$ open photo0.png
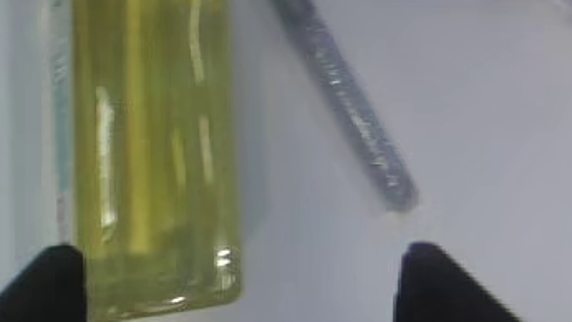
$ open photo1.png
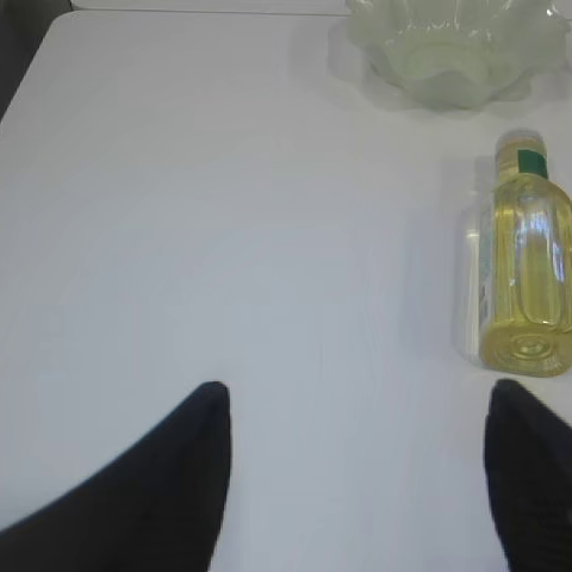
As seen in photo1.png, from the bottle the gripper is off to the left.
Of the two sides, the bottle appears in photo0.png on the left.
